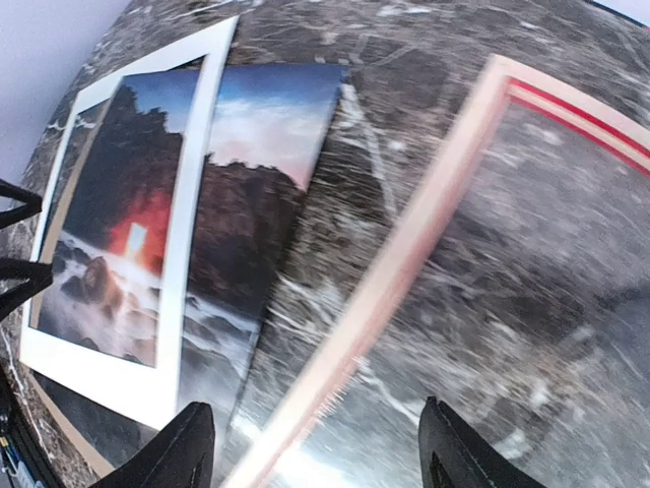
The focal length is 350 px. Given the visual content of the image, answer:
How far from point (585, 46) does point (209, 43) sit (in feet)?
1.168

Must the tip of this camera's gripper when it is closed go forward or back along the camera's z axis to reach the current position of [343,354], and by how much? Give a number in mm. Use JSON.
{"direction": "forward", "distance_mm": 93}

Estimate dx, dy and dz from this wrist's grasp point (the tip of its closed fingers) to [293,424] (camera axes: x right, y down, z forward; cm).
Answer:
(-1.4, 5.4, 9.4)

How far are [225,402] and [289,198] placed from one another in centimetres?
14.9

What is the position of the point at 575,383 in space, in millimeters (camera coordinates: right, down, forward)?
(152, 81, 154)

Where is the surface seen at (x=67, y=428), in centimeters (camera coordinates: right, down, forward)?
(-26.8, 19.8, 27.3)

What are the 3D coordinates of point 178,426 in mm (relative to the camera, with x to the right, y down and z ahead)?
(-35, 46, 76)

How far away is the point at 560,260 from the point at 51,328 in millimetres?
478

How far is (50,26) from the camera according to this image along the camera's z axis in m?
0.393

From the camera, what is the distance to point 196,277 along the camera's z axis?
25.0 centimetres

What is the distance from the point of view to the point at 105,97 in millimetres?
375

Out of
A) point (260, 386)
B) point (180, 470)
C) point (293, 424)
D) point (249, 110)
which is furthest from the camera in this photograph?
point (249, 110)

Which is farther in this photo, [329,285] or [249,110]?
[249,110]

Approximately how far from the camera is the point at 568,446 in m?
0.145

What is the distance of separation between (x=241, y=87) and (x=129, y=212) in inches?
6.07

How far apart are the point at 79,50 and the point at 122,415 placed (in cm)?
58.2

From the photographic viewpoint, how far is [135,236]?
0.285 m

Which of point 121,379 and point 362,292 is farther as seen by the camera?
point 121,379

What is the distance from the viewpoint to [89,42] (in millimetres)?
453

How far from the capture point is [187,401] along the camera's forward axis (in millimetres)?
229

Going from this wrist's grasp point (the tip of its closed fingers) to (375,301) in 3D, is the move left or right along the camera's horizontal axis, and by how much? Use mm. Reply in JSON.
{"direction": "right", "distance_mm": 32}

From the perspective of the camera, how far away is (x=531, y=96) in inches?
7.67

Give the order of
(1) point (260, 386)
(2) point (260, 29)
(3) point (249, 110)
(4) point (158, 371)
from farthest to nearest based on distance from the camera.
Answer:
1. (2) point (260, 29)
2. (3) point (249, 110)
3. (4) point (158, 371)
4. (1) point (260, 386)

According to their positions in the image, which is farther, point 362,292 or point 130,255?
point 130,255

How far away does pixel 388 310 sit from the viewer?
203mm

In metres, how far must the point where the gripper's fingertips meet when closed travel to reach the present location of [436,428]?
0.035

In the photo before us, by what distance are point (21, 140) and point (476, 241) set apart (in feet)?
2.172
